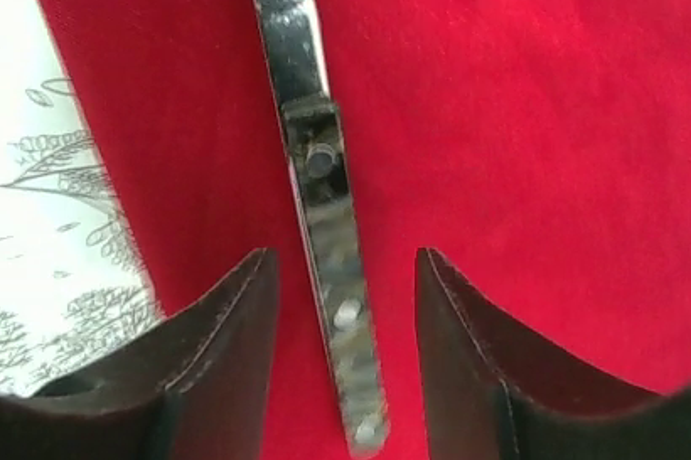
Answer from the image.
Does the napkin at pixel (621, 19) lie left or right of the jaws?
right
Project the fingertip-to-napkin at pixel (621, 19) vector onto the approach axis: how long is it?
roughly 2 in
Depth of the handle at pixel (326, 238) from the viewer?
roughly 6 in
